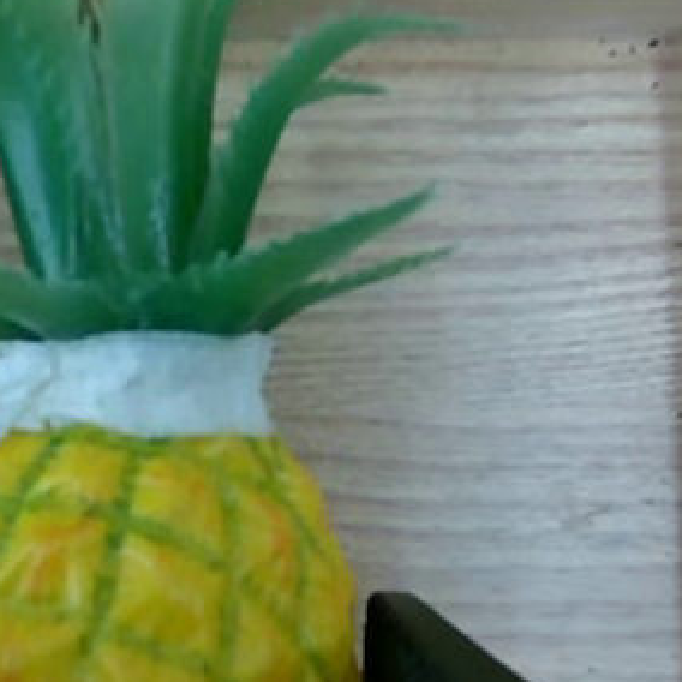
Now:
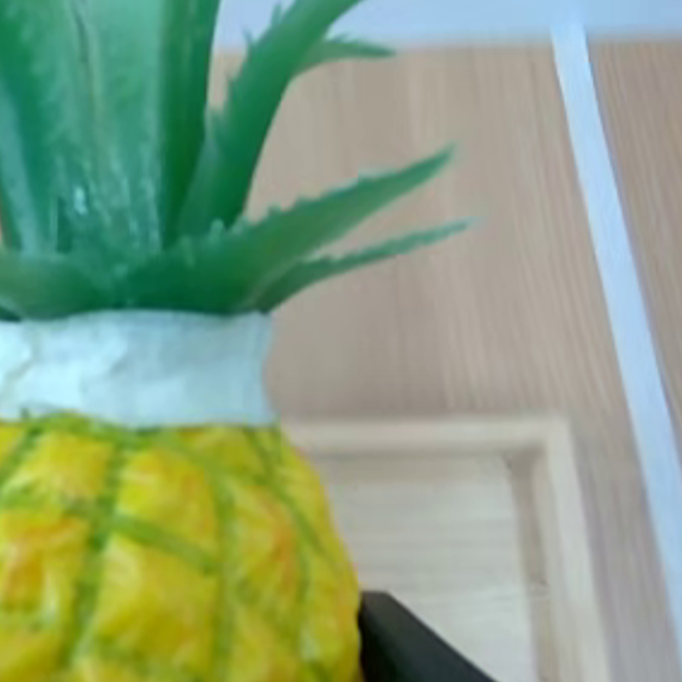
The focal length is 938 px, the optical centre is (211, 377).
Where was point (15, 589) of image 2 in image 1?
moved
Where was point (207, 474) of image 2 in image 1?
moved
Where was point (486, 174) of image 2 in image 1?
out of view
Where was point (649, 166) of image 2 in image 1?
out of view
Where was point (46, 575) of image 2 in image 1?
moved
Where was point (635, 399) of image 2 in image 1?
out of view
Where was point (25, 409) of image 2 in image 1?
moved
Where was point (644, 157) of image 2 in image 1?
out of view
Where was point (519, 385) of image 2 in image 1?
out of view
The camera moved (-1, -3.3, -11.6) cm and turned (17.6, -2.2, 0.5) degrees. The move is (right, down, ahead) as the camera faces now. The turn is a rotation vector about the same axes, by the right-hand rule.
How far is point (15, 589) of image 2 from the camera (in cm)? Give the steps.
In image 1: it moved, so can't triangulate
Estimated depth ≈ 8.4 cm
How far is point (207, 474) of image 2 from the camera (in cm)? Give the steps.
In image 1: it moved, so can't triangulate
Estimated depth ≈ 9.4 cm
